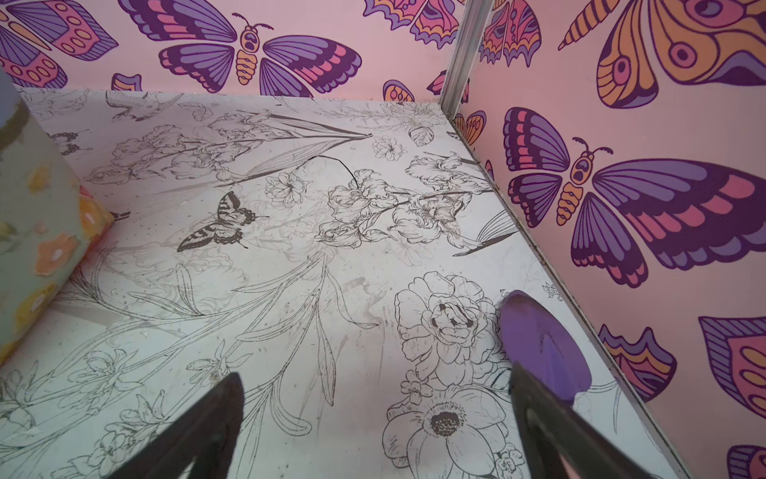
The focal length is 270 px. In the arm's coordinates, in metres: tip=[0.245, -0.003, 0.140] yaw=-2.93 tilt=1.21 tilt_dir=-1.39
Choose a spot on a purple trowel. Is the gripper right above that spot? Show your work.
Purple trowel: at (543, 344)
Where the gripper would land: (355, 445)
Error right in the picture ~ 0.158 m
Error up in the picture ~ 0.063 m
Picture right, in the arm's axes = (cos(yaw), sin(yaw)) = (cos(-2.93), sin(-2.93)) = (-0.978, -0.210)
Picture up, in the arm's axes = (-sin(yaw), cos(yaw)) = (0.210, -0.978)
Move = error right * picture right + error up * picture up = 0.158 * (-0.978, -0.210) + 0.063 * (0.210, -0.978) = (-0.141, -0.095) m
New position = tip + move = (0.245, -0.003) + (-0.141, -0.095) = (0.104, -0.098) m
Length of the move = sqrt((-0.141)**2 + (-0.095)**2) = 0.170 m
Lined up (within 0.02 m)? 0.170 >= 0.02, so no
